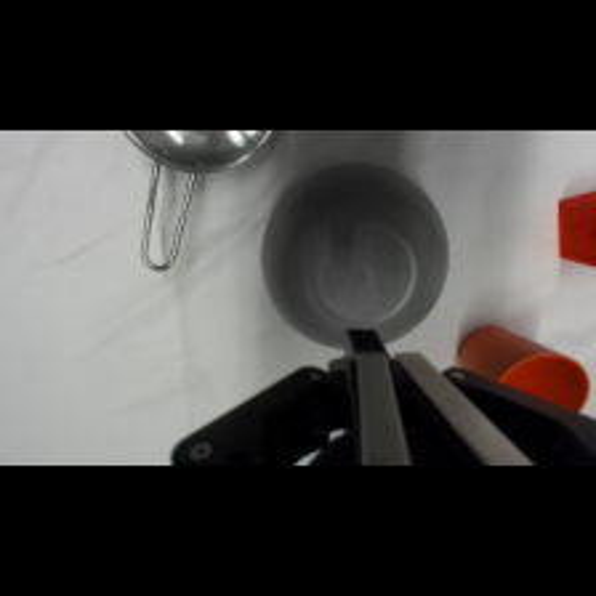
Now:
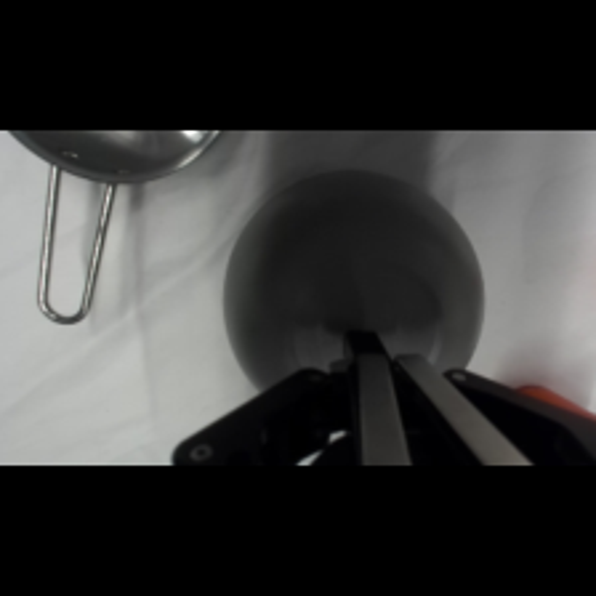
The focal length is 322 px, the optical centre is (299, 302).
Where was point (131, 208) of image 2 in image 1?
[199, 190]
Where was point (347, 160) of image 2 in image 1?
[352, 156]
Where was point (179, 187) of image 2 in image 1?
[231, 176]
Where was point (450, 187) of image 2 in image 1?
[428, 175]
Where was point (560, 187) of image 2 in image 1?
[508, 175]
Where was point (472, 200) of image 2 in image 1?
[443, 185]
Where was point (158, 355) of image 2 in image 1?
[212, 301]
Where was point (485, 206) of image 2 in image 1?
[453, 189]
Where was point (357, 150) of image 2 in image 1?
[359, 148]
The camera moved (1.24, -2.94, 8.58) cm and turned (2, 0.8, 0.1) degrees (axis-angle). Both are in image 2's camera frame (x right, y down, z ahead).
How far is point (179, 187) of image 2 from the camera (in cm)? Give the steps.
Match in image 1: (231, 176)
Lens distortion: small
Corrected for the turn = (231, 176) rotated by (-2, -0.8, -0.1) degrees = (227, 189)
Parallax in x = 227 − 179 = 48 px
Pixels from centre = 227 − 299 = -72 px
Depth = (focal length × move right − pixels from centre × move ahead) / parallax = (322 × 1.24 − (-72) × 8.58) / 48 = (399.28 − (-617.76)) / 48 = 1017.04 / 48 = 21.2 cm
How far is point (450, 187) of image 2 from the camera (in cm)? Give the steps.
Match in image 1: (428, 175)
Lens distortion: small
Corrected for the turn = (428, 175) rotated by (-2, -0.8, -0.1) degrees = (421, 188)
Parallax in x = 421 − 450 = -29 px
Pixels from centre = 421 − 299 = 122 px
Depth = (focal length × move right − pixels from centre × move ahead) / parallax = (322 × 1.24 − 122 × 8.58) / (-29) = (399.28 − 1046.76) / (-29) = -647.48 / (-29) = 22.3 cm
